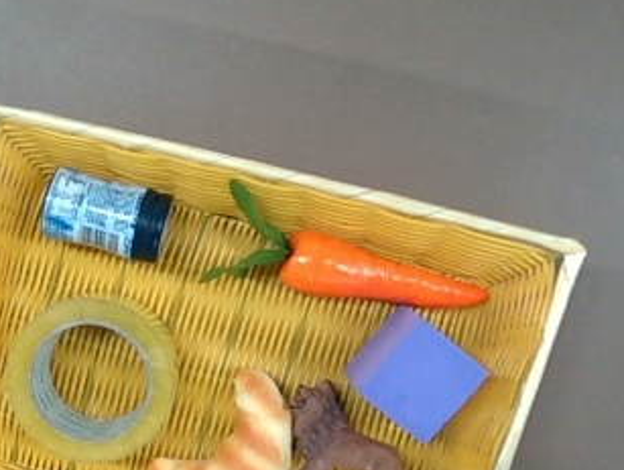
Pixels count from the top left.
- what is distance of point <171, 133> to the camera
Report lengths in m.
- About 0.552 m.
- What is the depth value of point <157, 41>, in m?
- Roughly 0.551 m from the viewpoint.
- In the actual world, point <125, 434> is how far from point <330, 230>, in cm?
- 19.2 cm or so.
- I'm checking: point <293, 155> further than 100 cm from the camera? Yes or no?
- No.
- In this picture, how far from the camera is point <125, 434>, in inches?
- Estimated at 19.7 in.
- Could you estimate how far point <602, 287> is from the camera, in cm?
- It's roughly 57.4 cm from the lens.
